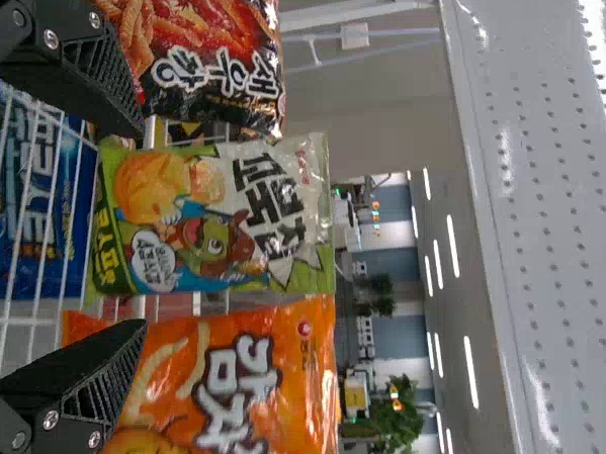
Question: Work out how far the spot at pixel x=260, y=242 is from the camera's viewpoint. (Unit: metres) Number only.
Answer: 0.356

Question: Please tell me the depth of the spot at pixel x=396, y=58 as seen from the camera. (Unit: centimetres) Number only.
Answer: 161.9

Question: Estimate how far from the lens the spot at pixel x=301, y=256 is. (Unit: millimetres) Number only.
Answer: 360

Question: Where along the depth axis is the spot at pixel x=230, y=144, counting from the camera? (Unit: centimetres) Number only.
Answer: 39.3

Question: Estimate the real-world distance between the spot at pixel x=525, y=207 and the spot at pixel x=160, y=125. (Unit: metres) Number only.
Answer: 0.398

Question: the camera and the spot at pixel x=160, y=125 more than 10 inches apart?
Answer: yes

